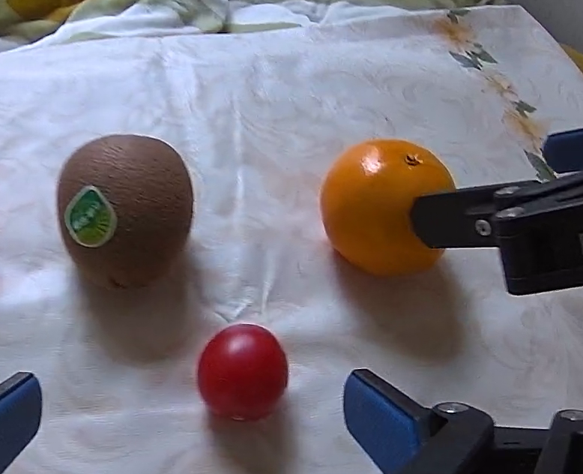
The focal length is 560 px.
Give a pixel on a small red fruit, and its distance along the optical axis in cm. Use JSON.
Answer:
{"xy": [241, 371], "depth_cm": 17.2}

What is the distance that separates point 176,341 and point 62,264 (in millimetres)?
55

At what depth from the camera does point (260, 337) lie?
0.586ft

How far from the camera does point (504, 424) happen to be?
0.204 meters

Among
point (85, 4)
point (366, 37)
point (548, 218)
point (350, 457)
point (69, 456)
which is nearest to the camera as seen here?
point (548, 218)

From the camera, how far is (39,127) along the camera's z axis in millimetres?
242

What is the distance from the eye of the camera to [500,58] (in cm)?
36.5

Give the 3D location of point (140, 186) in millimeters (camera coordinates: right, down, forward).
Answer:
(-52, -18, 187)

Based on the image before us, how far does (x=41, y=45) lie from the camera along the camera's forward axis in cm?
54.0

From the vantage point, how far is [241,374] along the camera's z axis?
0.562ft

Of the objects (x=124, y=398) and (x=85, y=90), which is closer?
(x=124, y=398)

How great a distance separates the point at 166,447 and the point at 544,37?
1.264ft

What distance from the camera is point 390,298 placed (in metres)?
0.227

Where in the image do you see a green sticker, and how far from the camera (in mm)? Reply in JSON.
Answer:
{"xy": [90, 217], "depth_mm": 180}

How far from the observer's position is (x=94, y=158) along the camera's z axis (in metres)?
0.189

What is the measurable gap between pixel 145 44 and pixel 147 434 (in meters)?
0.225

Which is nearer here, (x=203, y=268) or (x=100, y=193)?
(x=100, y=193)

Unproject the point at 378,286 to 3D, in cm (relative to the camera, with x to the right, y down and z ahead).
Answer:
(3.6, 2.0, 22.9)

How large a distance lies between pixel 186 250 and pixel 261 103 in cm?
9.9

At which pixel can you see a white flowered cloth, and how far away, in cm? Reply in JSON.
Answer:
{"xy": [268, 88], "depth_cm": 28.9}
